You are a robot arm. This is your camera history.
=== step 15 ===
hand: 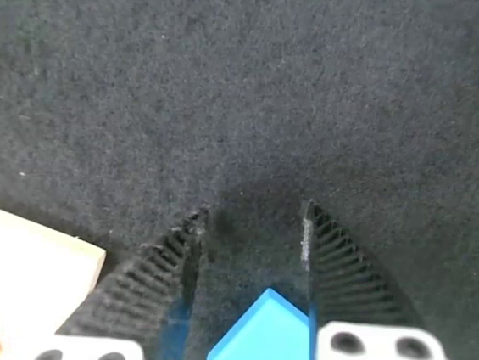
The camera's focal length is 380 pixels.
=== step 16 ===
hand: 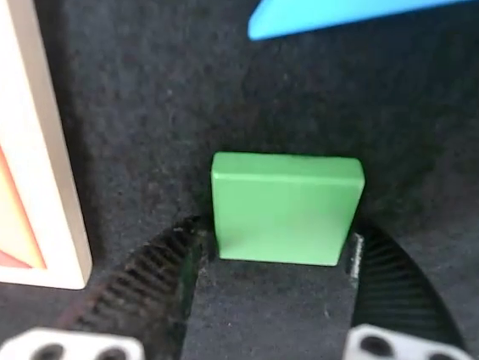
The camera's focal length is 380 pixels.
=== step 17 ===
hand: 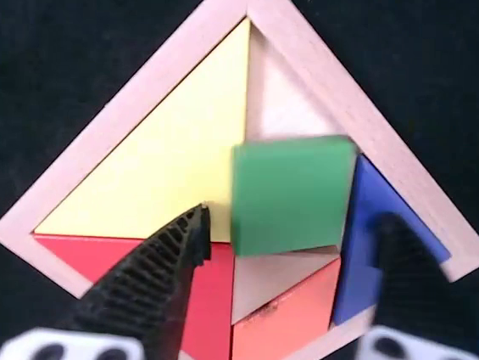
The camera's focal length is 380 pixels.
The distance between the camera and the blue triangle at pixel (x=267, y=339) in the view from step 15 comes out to 130 mm.
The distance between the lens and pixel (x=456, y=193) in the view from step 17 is 124 mm.
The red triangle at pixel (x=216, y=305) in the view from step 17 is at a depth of 141 mm.
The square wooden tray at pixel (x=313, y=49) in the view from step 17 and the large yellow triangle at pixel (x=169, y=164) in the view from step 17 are 56 mm apart.
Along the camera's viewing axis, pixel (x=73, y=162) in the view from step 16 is 111 mm out.
